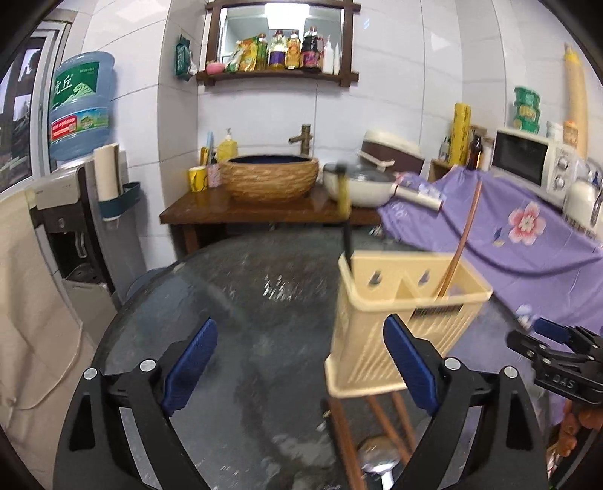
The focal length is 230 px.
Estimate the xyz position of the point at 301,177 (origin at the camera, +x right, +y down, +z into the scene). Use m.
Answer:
(0.002, -0.262, 0.771)

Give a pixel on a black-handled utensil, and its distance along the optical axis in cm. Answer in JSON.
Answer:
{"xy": [346, 226], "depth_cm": 17.9}

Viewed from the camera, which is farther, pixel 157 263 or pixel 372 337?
pixel 157 263

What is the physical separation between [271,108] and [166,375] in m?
1.17

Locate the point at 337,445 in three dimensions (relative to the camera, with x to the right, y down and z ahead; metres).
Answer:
(0.039, 0.202, 0.179)

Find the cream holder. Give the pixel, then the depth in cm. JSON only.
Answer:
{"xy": [364, 339], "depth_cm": 17.2}

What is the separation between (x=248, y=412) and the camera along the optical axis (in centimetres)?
21.0

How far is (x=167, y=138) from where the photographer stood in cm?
70.5

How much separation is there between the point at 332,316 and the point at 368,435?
0.641 ft

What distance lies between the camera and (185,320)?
323 mm

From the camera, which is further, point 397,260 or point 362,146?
point 362,146

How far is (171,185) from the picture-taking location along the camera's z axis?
79.7cm

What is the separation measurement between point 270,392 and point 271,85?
46.66 inches

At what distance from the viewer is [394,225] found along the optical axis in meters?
0.77

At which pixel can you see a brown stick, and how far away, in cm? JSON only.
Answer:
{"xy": [462, 241], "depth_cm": 21.0}

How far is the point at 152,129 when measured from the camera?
24.14 inches

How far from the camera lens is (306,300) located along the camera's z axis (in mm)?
384

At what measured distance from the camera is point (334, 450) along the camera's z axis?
0.17m

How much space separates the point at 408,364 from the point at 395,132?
1.27 metres

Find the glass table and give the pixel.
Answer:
(226, 302)

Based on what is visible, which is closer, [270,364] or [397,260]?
[397,260]
